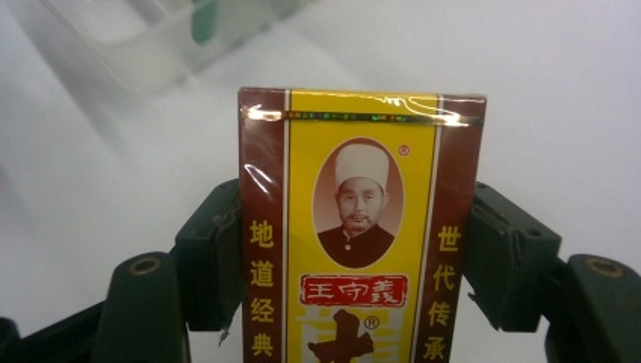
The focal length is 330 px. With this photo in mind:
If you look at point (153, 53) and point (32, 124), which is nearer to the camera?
point (153, 53)

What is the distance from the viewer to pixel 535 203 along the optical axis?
0.616 ft

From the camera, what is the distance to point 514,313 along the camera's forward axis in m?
0.069

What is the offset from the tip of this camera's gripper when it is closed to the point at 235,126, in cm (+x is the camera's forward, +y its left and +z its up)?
(10.1, 6.4, 4.2)

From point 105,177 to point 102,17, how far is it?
146mm

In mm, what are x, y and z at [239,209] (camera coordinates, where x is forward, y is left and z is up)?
(81, 20, -7)

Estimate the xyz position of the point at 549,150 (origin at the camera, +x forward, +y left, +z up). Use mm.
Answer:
(202, -142, 19)

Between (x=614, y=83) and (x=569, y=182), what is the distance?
3.56 inches

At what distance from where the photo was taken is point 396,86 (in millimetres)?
224

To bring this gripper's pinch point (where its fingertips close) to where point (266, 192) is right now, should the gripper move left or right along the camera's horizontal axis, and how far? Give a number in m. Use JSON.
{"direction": "left", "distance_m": 0.022}

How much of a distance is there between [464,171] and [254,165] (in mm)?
50

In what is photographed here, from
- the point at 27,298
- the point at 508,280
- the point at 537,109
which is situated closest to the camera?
the point at 508,280

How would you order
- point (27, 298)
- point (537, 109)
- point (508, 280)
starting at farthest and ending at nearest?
point (537, 109) > point (27, 298) > point (508, 280)

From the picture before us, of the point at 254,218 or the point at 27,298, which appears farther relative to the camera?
the point at 27,298

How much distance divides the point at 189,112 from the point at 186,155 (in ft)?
0.106

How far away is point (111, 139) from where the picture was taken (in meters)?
0.211

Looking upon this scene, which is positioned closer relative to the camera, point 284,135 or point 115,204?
point 284,135

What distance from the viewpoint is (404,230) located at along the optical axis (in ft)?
0.267

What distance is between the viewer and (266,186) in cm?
7.9

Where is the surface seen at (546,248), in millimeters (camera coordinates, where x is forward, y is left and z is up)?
(66, -46, -14)

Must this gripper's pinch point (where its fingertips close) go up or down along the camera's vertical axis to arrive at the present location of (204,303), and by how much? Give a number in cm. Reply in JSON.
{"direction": "down", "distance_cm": 1.9}

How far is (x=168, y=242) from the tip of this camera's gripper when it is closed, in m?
0.120

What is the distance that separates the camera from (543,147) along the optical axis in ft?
0.666

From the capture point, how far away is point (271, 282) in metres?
0.084

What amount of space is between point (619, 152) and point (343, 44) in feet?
0.623

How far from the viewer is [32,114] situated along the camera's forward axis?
0.220 m
